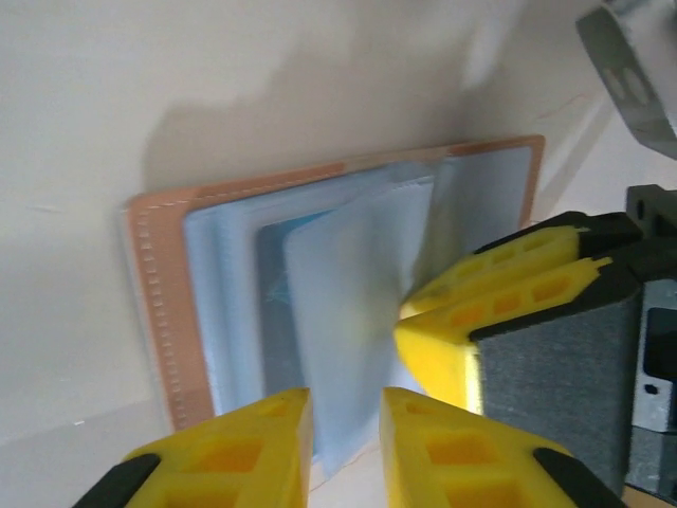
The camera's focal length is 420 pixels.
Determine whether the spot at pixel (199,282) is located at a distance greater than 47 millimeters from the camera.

Yes

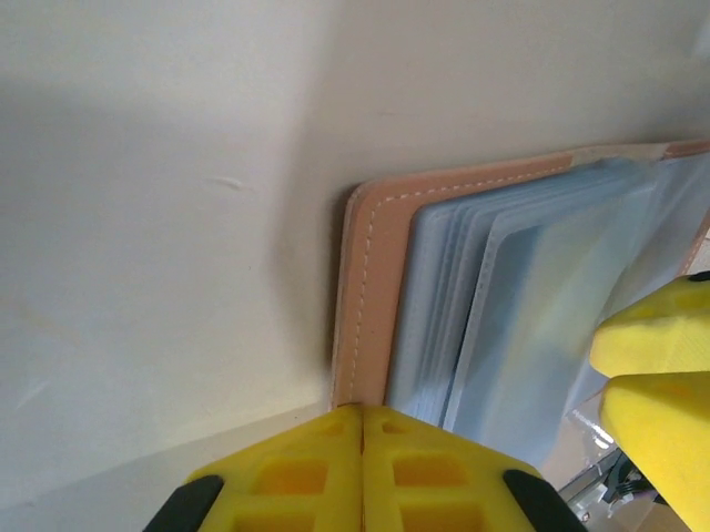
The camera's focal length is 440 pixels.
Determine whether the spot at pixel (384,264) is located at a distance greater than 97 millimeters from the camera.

No

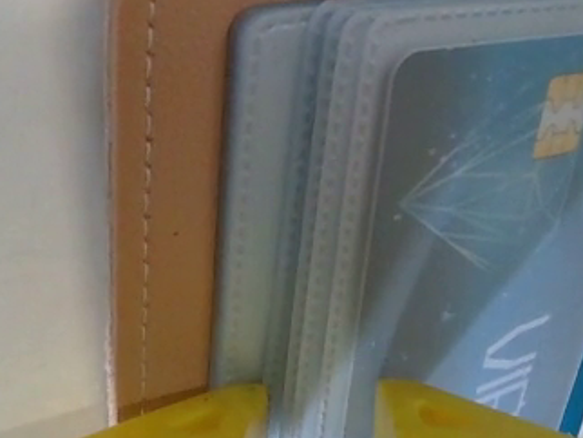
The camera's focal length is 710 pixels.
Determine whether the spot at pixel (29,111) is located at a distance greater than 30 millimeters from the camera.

Yes

